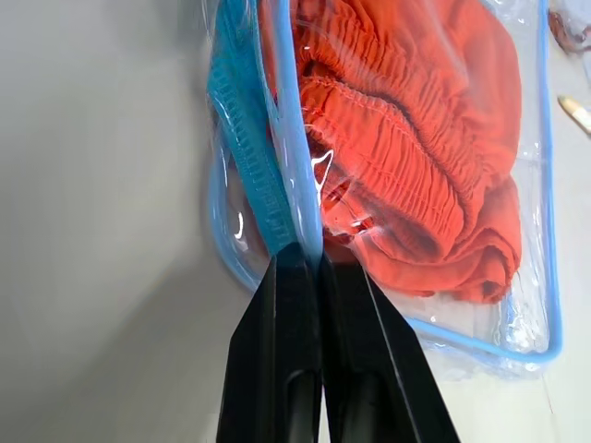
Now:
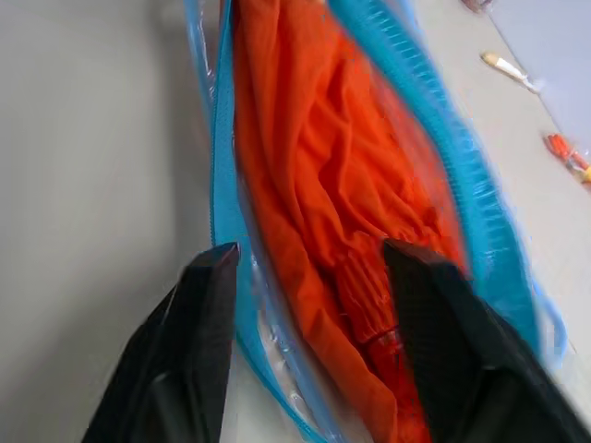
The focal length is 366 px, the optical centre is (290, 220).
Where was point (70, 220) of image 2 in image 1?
out of view
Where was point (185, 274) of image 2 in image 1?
on the gripper
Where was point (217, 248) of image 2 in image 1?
on the gripper
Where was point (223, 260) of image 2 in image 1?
on the gripper
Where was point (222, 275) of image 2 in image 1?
on the gripper
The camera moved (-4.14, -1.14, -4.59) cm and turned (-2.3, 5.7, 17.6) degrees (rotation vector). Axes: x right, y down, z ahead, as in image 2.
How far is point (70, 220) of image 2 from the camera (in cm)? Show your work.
Same point in image 1: out of view, so can't triangulate
Depth ≈ 12.8 cm
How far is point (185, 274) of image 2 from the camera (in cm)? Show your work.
Same point in image 1: it moves with the camera, so can't triangulate
Depth ≈ 7.6 cm
